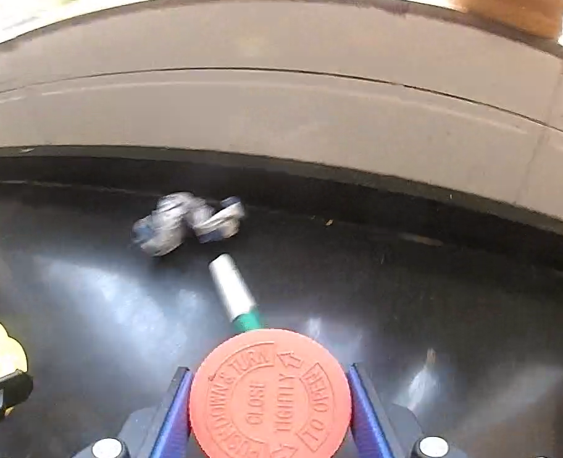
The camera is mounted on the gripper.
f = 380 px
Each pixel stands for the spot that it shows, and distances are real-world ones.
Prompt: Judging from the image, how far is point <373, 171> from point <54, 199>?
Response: 12.1 inches

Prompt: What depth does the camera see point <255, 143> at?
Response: 11.5 inches

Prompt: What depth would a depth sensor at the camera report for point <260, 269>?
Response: 10.4 inches

